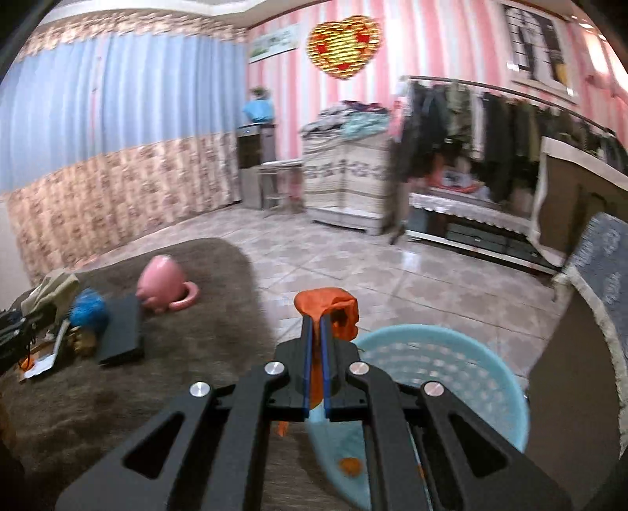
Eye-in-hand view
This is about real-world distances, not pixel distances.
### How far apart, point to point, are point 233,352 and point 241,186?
2.874 metres

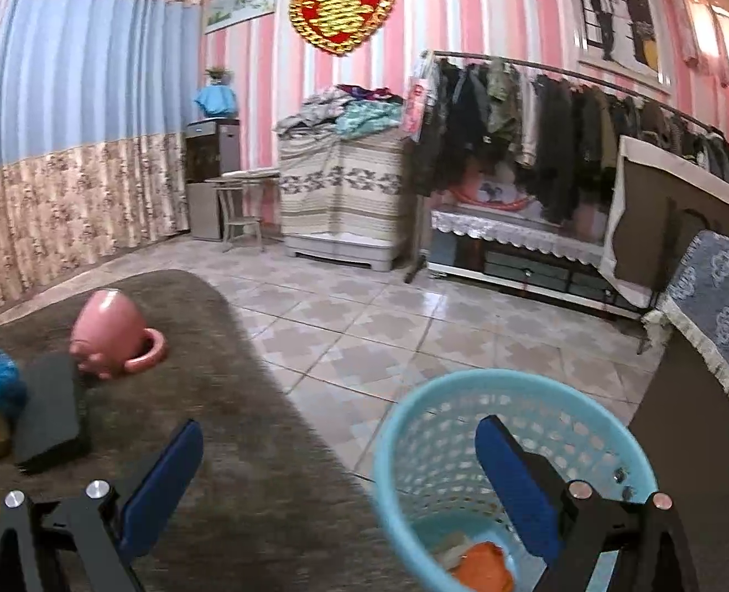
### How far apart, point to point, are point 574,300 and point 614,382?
0.679 metres

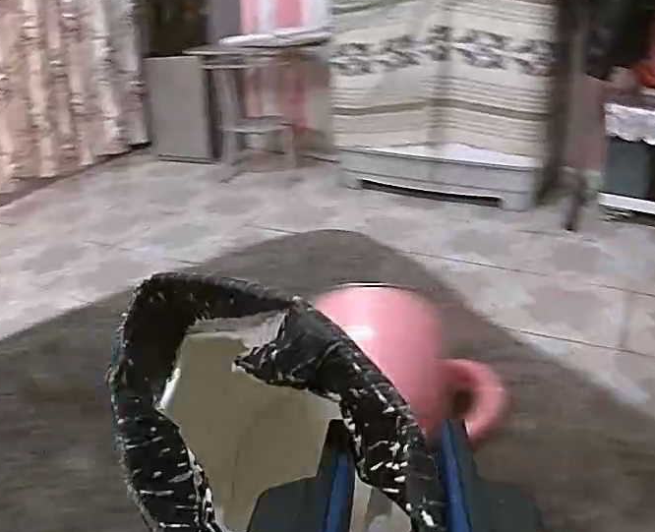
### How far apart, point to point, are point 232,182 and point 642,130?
1.536 metres

